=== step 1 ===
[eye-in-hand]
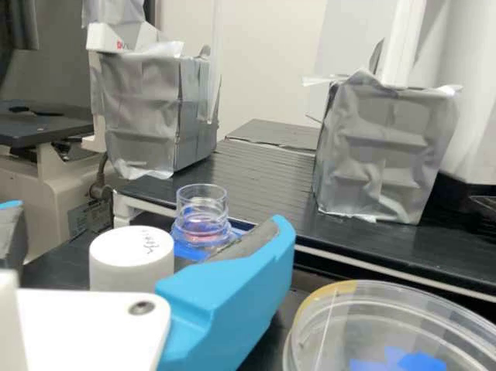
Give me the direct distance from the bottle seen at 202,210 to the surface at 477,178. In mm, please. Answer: Between the bottle seen at 202,210 and the surface at 477,178, the distance is 237 millimeters.
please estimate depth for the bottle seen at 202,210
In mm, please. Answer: Relative to the camera, the bottle seen at 202,210 sits at a depth of 224 millimeters.
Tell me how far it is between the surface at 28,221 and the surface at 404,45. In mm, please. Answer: The distance of the surface at 28,221 from the surface at 404,45 is about 455 millimeters.
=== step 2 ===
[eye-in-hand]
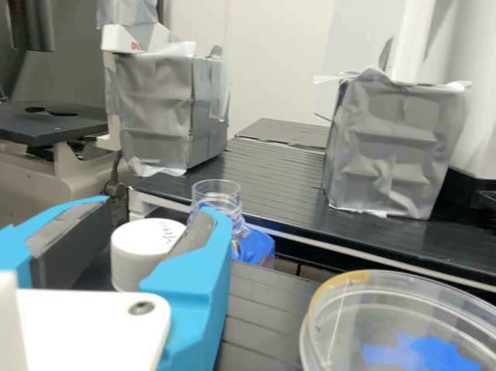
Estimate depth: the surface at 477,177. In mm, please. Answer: From where the picture was taken, the surface at 477,177 is about 298 millimeters away.
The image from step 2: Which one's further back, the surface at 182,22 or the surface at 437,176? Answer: Between the surface at 182,22 and the surface at 437,176, the greater distance from the camera belongs to the surface at 182,22.
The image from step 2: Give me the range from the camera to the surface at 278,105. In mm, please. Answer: The surface at 278,105 appears at a camera distance of 1078 millimeters.
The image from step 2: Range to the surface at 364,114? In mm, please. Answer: The surface at 364,114 has a depth from the camera of 282 millimeters.
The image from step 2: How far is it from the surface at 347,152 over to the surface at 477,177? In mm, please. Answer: A straight line from the surface at 347,152 to the surface at 477,177 would be 115 millimeters long.
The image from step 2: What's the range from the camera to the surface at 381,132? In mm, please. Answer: The surface at 381,132 is at a depth of 286 millimeters.
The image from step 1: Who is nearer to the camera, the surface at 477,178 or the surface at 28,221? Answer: Between the surface at 477,178 and the surface at 28,221, the one more in the foreground is the surface at 477,178.
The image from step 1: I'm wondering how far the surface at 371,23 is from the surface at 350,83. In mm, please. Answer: Measured point to point, the surface at 350,83 and the surface at 371,23 are 148 millimeters apart.
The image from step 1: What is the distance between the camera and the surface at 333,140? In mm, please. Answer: Measured from the camera, the surface at 333,140 is 285 millimeters away.
